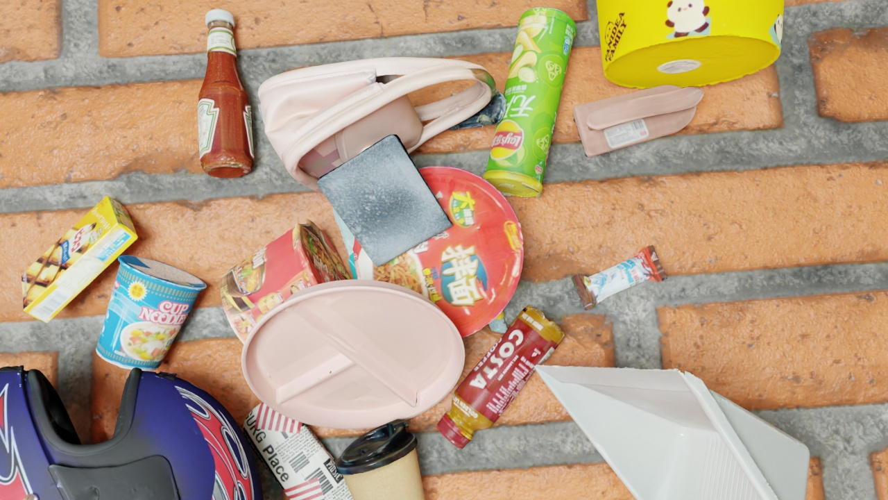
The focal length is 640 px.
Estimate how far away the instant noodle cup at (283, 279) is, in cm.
70.4
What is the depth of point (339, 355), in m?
0.656
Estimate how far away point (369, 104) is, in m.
0.637
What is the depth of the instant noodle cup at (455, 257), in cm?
72.6
